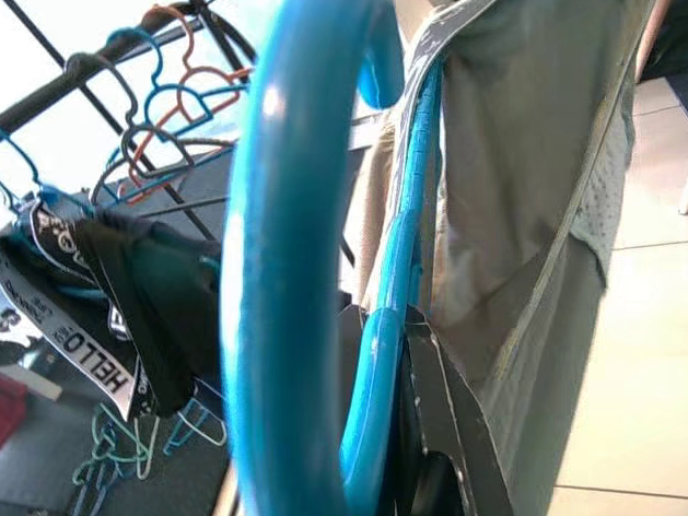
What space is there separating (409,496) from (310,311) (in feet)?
0.105

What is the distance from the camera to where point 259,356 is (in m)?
0.059

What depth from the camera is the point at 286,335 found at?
0.191ft

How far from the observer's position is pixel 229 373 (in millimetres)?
61

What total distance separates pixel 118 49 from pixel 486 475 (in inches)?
22.42

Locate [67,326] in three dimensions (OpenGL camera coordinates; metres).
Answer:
(-0.288, -0.071, -0.456)

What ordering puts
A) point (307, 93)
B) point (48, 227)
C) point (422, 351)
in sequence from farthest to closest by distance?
point (48, 227) → point (422, 351) → point (307, 93)

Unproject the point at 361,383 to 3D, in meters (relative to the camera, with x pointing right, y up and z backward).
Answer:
(0.003, -0.020, -0.073)

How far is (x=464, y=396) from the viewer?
74mm

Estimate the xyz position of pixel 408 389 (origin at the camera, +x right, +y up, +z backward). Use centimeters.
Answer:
(1.1, -2.2, -7.4)

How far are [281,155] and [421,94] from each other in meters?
0.094

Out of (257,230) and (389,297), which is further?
(389,297)

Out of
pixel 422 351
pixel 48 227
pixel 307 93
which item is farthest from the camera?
pixel 48 227

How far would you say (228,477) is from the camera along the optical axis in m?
1.081

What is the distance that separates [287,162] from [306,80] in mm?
11

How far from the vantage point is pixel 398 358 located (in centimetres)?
7.9

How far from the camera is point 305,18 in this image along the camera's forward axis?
0.187 ft

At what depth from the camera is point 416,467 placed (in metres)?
0.065

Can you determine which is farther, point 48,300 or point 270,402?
point 48,300

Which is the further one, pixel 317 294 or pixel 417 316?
pixel 417 316

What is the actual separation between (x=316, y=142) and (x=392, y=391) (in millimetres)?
41

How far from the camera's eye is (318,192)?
0.193 feet

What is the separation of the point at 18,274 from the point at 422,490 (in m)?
0.496
